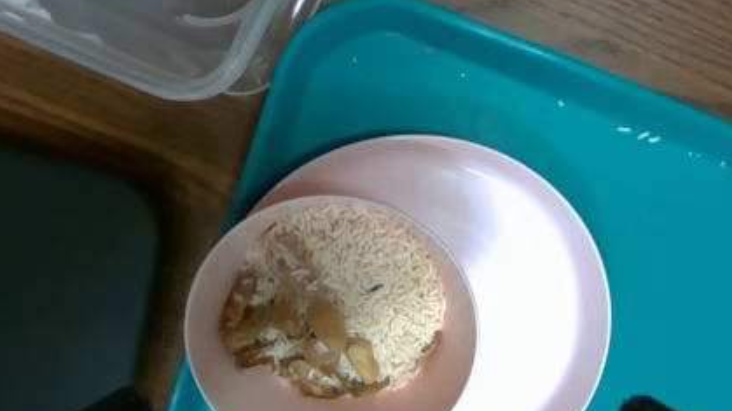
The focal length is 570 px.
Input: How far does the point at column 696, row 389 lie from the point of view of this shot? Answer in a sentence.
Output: Seen from the camera, the point at column 696, row 389 lies at a depth of 29.2 centimeters.
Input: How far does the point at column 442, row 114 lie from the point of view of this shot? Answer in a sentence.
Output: Seen from the camera, the point at column 442, row 114 lies at a depth of 26.2 centimeters.
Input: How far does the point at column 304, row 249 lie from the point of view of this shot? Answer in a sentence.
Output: Seen from the camera, the point at column 304, row 249 lies at a depth of 25.6 centimeters.
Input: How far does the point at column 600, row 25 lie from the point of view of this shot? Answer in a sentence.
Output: Seen from the camera, the point at column 600, row 25 lies at a depth of 25.7 centimeters.
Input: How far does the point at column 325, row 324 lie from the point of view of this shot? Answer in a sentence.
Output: Seen from the camera, the point at column 325, row 324 lies at a depth of 25.1 centimeters.
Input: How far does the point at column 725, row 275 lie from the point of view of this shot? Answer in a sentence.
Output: Seen from the camera, the point at column 725, row 275 lies at a depth of 27.9 centimeters.
